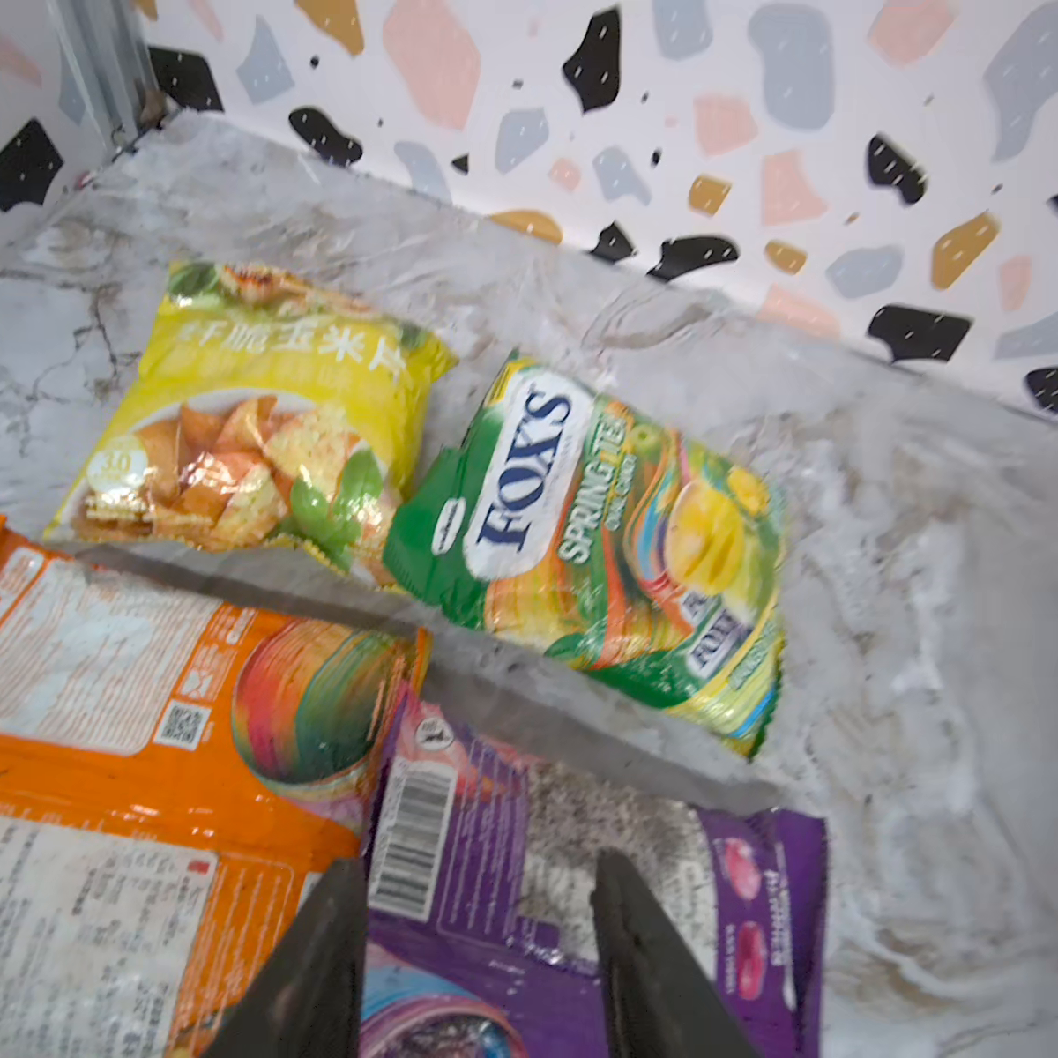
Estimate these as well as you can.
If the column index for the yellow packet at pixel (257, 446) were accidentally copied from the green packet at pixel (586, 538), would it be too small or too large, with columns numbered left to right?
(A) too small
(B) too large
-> (B)
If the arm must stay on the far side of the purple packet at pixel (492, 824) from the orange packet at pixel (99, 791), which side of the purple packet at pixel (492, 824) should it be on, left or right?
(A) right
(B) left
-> (A)
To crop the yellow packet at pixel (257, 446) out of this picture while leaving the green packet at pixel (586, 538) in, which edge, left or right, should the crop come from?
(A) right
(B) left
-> (B)
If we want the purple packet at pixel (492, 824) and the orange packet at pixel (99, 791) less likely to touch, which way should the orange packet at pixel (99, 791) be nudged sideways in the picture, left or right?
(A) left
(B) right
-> (A)
